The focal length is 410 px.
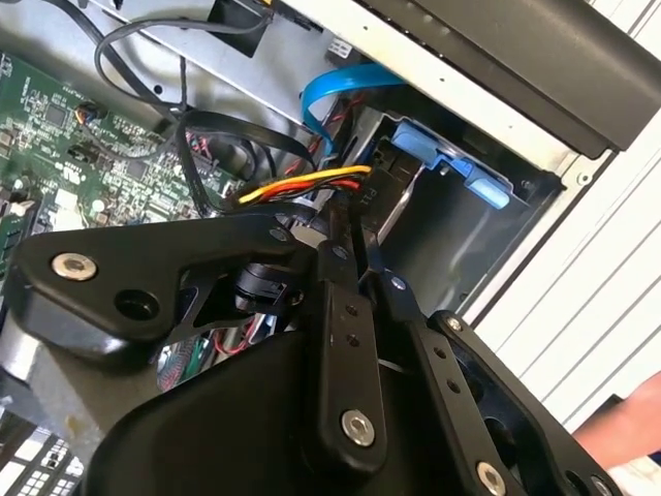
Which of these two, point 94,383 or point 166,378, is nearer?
point 94,383

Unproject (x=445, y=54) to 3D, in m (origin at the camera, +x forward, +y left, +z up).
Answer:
(0.122, -0.035, 0.058)

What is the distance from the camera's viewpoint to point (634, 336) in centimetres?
36.7

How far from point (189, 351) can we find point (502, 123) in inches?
9.11

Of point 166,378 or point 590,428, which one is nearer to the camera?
point 166,378

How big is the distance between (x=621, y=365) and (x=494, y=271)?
0.322m

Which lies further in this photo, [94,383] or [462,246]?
[462,246]

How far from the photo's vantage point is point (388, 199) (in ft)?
0.531

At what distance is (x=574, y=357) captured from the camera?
1.228 feet

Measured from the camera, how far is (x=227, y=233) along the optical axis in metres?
0.103

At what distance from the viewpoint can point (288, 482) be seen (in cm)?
6.0

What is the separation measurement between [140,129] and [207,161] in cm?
4.9

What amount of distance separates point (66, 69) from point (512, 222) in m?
0.294

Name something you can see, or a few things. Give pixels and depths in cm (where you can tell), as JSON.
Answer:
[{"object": "disk wire", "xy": [311, 186]}, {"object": "flat blue cable", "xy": [335, 81]}, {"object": "green motherboard", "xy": [72, 135], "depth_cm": 27.7}]

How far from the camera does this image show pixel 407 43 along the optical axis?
0.121 metres

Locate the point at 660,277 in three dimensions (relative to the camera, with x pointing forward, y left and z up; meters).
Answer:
(0.343, -0.281, -0.026)

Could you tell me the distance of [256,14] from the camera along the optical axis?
178mm

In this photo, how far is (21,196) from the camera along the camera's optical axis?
11.22 inches
